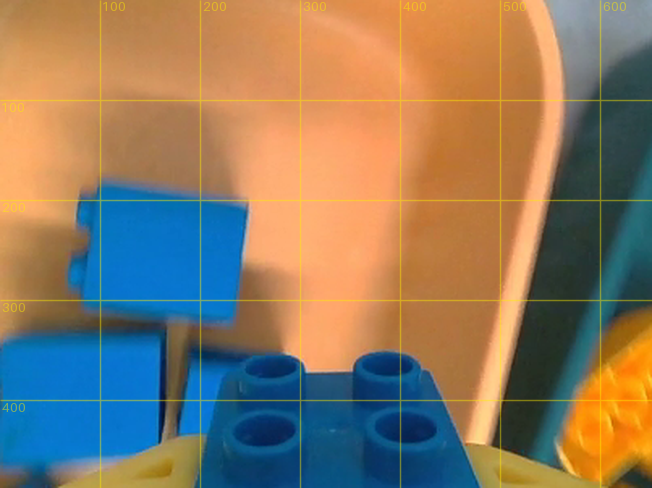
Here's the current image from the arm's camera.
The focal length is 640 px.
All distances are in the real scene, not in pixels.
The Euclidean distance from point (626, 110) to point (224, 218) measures 12.1 cm.
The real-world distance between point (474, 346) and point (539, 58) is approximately 7.2 cm.
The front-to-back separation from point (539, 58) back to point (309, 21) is 4.4 cm.
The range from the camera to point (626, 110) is 18.5 cm.
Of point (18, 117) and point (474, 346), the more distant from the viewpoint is point (18, 117).
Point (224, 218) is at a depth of 16.6 cm.
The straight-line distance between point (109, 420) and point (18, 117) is 9.1 cm.
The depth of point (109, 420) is 16.0 cm.
